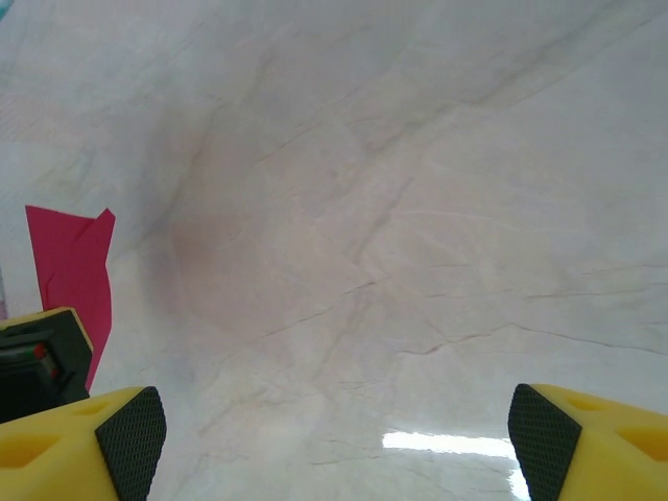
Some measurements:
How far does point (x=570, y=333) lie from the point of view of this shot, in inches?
7.8 in.
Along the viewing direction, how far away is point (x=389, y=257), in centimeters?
25.1 cm.
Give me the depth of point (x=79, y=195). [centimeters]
46.2 cm.
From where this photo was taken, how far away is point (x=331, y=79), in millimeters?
264 mm.
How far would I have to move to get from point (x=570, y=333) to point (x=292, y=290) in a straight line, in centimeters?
17.4 cm.
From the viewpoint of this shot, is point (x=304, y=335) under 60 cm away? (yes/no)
Yes.
